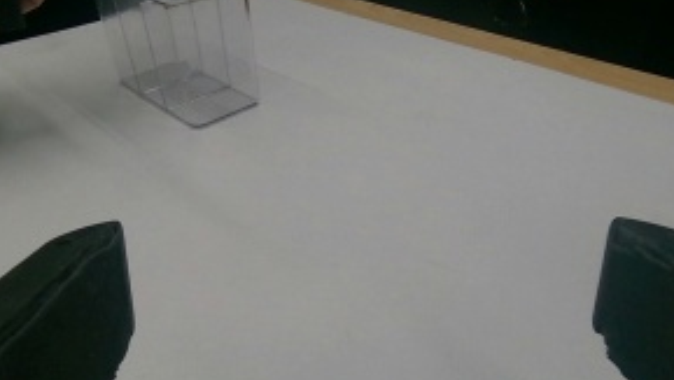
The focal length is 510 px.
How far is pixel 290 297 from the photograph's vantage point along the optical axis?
0.228 m

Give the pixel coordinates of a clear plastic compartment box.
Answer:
(176, 33)

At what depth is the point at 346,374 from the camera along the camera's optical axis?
0.195 metres

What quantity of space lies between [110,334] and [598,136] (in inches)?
13.39

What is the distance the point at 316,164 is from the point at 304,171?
1.0cm

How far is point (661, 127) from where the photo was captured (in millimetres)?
349

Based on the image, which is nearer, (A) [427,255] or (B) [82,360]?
(B) [82,360]

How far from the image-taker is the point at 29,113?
1.248 ft

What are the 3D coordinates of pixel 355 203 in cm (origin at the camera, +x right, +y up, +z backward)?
(1.0, -0.8, -28.4)

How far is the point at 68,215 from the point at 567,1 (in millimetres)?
1869

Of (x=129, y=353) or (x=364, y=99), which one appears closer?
(x=129, y=353)

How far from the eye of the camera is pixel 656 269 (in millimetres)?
76

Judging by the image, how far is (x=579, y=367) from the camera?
19.7cm

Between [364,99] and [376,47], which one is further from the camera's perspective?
[376,47]

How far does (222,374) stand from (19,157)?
0.763ft

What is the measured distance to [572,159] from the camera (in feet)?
1.043

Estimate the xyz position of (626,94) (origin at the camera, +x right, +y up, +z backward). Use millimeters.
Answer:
(217, 72, -390)

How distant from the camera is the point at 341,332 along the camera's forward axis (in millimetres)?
212
